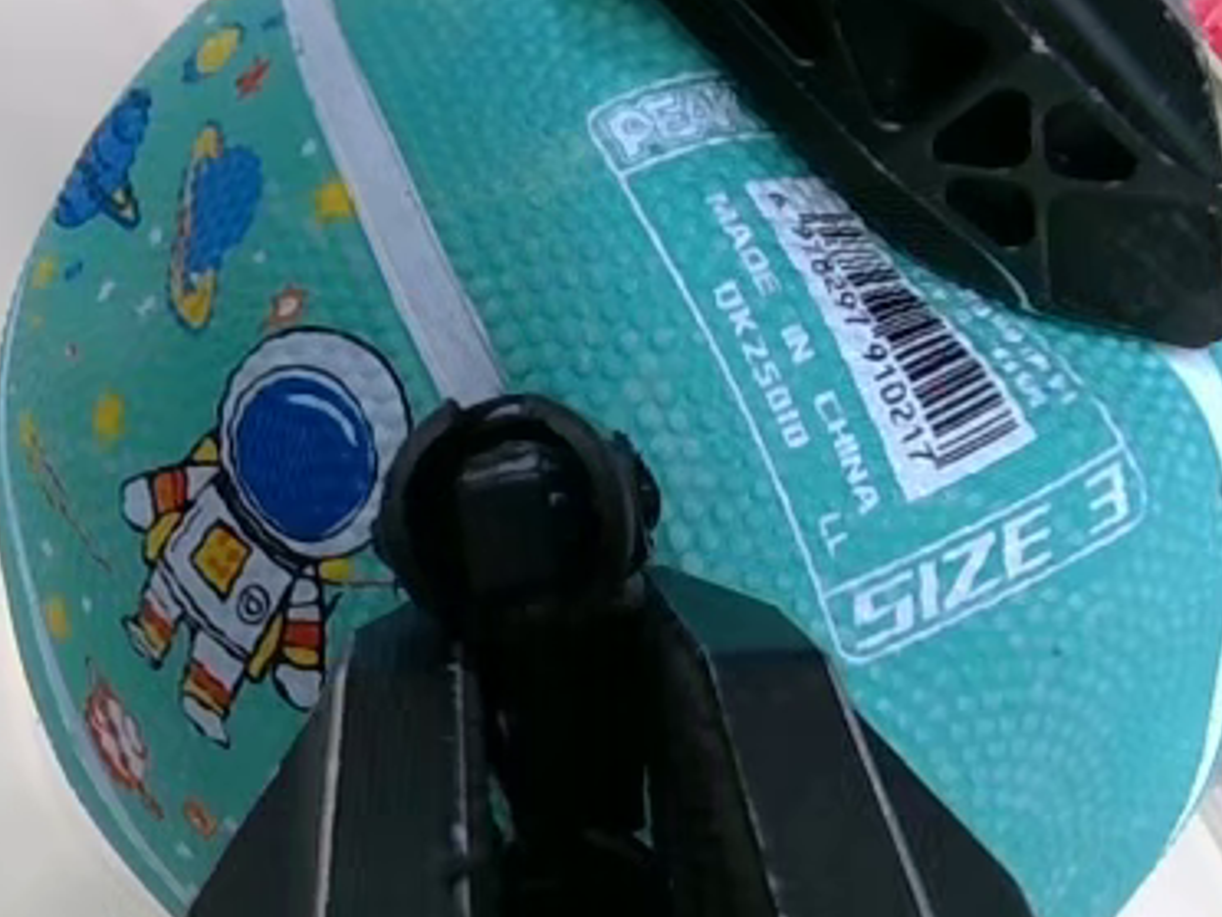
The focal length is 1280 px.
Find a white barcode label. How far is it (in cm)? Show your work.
Location: (941, 412)
Opposite edges: (827, 185), (973, 472)
Size in pixels = √((973 - 827)² + (472 - 185)²) = 322 px
Real size ≈ 2.8 cm
Depth = focal length × real size / size in pixels = 1280 × 2.8 / 322 = 11.1 cm
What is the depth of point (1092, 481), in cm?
10.9
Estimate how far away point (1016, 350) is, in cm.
11.1
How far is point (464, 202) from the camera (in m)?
0.107
